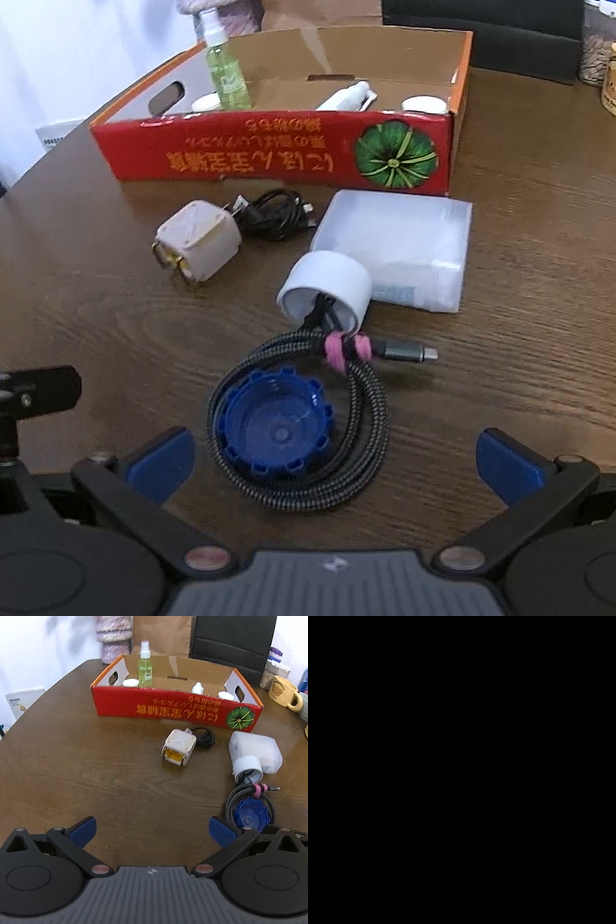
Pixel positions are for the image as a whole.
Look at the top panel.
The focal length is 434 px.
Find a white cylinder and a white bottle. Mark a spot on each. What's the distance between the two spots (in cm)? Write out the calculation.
White cylinder: at (328, 290), depth ≈ 21.0 cm
White bottle: at (348, 98), depth ≈ 36.9 cm
Gap in the image plane ≈ 20.0 cm
Depth gap = 36.9 - 21.0 = 15.9 cm
Straight-line distance = √(gap in the image plane² + depth gap²) = √(20.0² + 15.9²) = 25.6 cm
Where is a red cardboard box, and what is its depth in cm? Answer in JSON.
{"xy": [278, 156], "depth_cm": 31.0}
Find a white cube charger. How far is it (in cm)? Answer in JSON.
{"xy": [196, 249], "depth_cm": 26.1}
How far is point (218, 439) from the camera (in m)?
0.197
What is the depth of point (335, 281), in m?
0.213
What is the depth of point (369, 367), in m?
0.213
